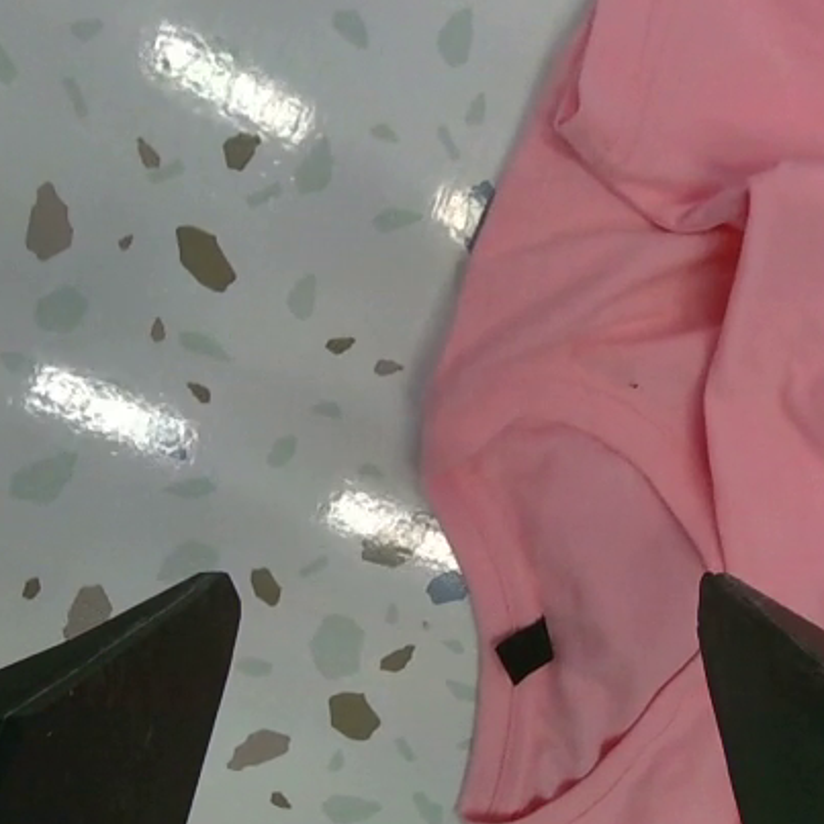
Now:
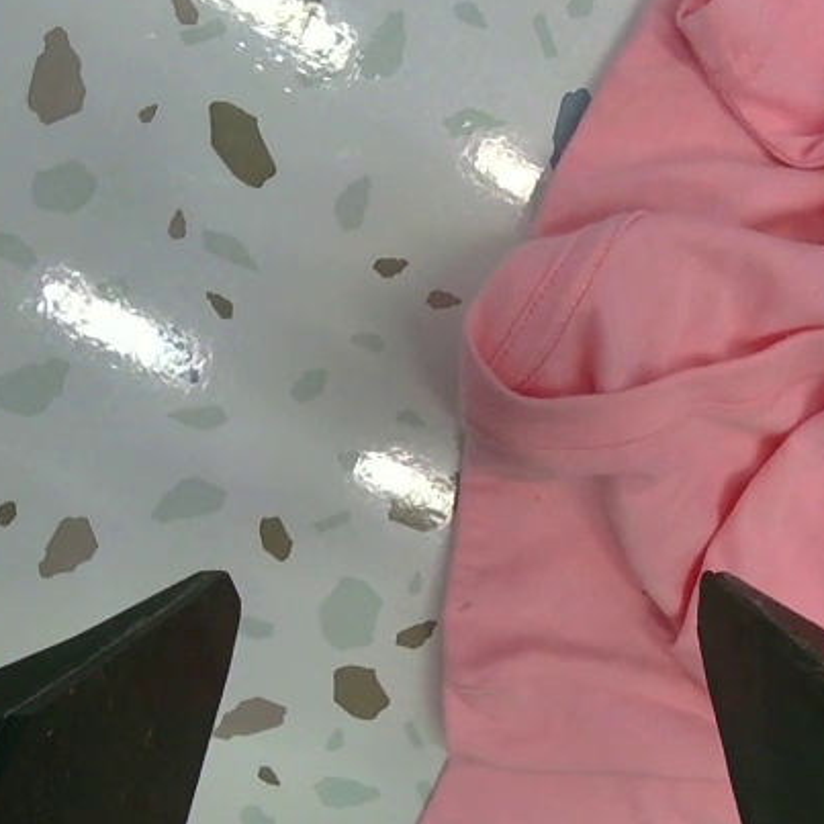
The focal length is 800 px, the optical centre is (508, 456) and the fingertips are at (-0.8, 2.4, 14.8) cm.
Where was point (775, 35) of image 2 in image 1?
[640, 128]
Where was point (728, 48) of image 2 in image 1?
[601, 144]
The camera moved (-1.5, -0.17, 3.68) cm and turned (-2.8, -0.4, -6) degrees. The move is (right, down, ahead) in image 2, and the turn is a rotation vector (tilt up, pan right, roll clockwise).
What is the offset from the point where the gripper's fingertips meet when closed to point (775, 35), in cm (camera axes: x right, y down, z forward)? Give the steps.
Same point in image 1: (640, 128)
Lens distortion: small
Corrected for the turn = (640, 128) rotated by (2.8, 0.4, 6) degrees = (685, 97)
Disparity in x = 685 − 775 = -90 px
Pixels from centre = 685 − 508 = 177 px
Depth = (focal length × move right − pixels from centre × move ahead) / disparity = (800 × (-1.5) − 177 × 3.68) / (-90) = (-1200 − 651.36) / (-90) = -1851.36 / (-90) = 20.6 cm
Right of the camera ≈ 7.0 cm
Down from the camera ≈ -11.0 cm
From the fingertips = (right, down, depth) − fingertips = (7.0, -11.0, 20.6) − (-0.8, 2.4, 14.8) = (7.8, -13.4, 5.8) cm
Would the fingertips close on that exact spot? no
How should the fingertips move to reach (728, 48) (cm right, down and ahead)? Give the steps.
Same point in image 1: (601, 144)
Lens distortion: small
Corrected for the turn = (601, 144) rotated by (2.8, 0.4, 6) degrees = (643, 110)
Disparity in x = 643 − 728 = -85 px
Pixels from centre = 643 − 508 = 135 px
Depth = (focal length × move right − pixels from centre × move ahead) / disparity = (800 × (-1.5) − 135 × 3.68) / (-85) = (-1200 − 496.8) / (-85) = -1696.8 / (-85) = 20.0 cm
Right of the camera = (x − centre x) × depth / focal length = (728 − 508) × 20.0 / 800 = 5.5 cm
Down from the camera = (y − centre y) × depth / focal length = (48 − 456) × 20.0 / 800 = -10.2 cm
From the fingertips = (right, down, depth) − fingertips = (5.5, -10.2, 20.0) − (-0.8, 2.4, 14.8) = (6.3, -12.6, 5.2) cm
Would the fingertips close on that exact spot? no
